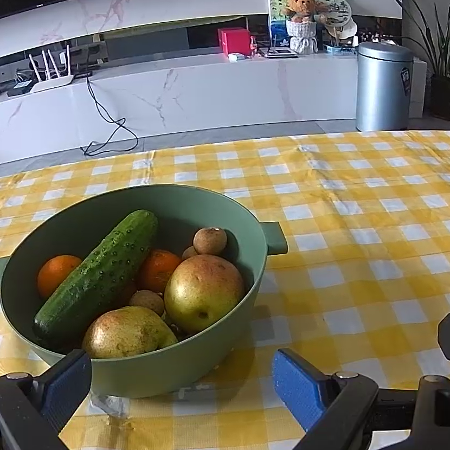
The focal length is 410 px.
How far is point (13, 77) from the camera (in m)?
1.783
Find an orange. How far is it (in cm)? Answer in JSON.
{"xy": [57, 268], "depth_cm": 30.8}
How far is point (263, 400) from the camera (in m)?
0.270
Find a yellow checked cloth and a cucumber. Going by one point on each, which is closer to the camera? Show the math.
Yellow checked cloth: pixel (403, 229), depth ≈ 40.2 cm
Cucumber: pixel (93, 285), depth ≈ 28.0 cm
Compare the depths: 28.0 < 40.2
Answer: cucumber
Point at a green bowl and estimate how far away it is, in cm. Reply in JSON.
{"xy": [184, 210], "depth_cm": 36.3}
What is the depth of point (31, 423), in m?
0.076
